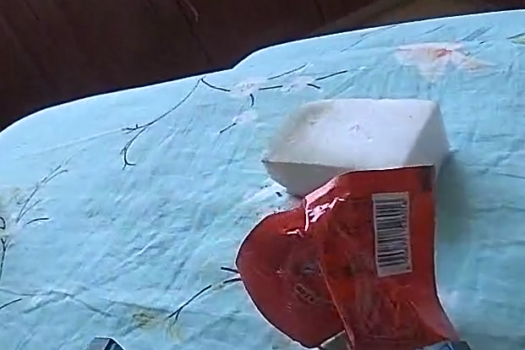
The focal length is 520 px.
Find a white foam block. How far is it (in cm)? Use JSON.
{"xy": [331, 138], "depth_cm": 24.1}
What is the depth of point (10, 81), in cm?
130.6
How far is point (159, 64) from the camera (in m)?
1.387
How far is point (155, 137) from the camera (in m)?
0.378
